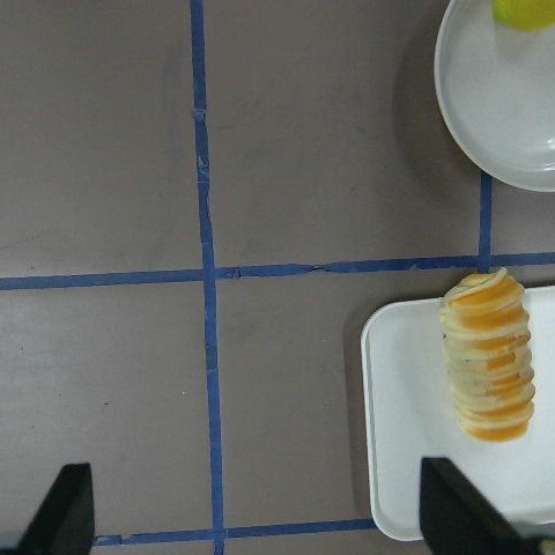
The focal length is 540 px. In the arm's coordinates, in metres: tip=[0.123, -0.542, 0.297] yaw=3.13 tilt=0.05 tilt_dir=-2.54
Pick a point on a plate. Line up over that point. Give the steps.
Plate: pixel (507, 81)
Where the gripper would land: (213, 316)
Gap right in the image ≈ 0.243 m
Gap up in the image ≈ 0.188 m
Image right, in the arm's axes = (cos(yaw), sin(yaw)) = (cos(3.13), sin(3.13)) = (-1.000, 0.012)
Image up, in the arm's axes = (-sin(yaw), cos(yaw)) = (-0.012, -1.000)
Move = gap right * image right + gap up * image up = 0.243 * (-1.000, 0.012) + 0.188 * (-0.012, -1.000) = (-0.245, -0.185) m
Goal = tip + move = (0.123, -0.542) + (-0.245, -0.185) = (-0.122, -0.727) m
Length of the move = sqrt((-0.245)^2 + (-0.185)^2) = 0.307 m
Lined up already (within 0.02 m)? 0.307 >= 0.02, so no
